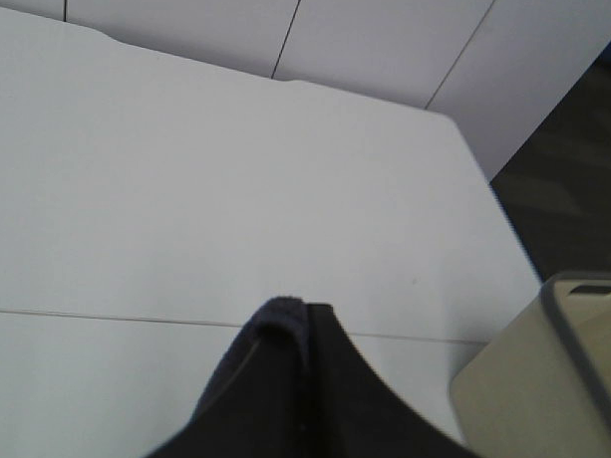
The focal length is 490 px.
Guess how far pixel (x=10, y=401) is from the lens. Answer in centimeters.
It's 45.6 centimeters away.

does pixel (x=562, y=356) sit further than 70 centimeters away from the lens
No

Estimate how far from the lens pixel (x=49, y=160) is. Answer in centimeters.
It's about 65.7 centimeters away.

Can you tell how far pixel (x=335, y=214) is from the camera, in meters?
The depth is 0.793 meters.

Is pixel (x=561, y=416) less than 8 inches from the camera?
No

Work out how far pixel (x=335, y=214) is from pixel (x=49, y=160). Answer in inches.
My estimate is 16.5 inches.

